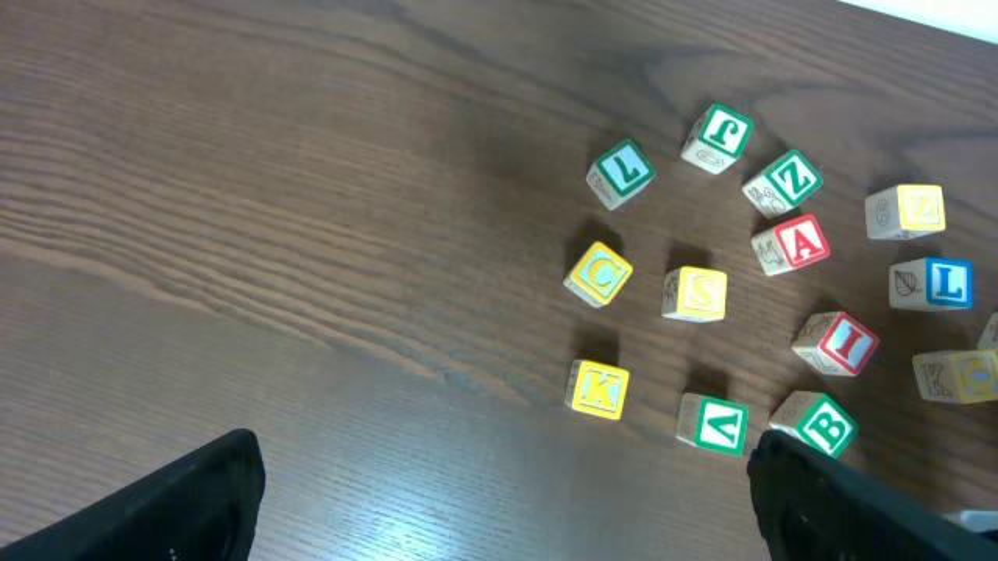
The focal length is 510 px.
Question: I need the distance between the fingertips and the light-wood cube at pixel (906,209). Report lengths in metres. Answer in a sentence.
Answer: I estimate 0.360 meters.

Question: Is the gripper's aim off the yellowish cube at pixel (598,278) by no more than 0.04 meters? (Y/N)
Answer: N.

Question: How far in front of the tool tip does the yellowish cube at pixel (598,278) sit along the gripper's axis, ignoring sideways offset in metres? Tell me briefly.
Answer: 0.212 meters in the pointing direction.

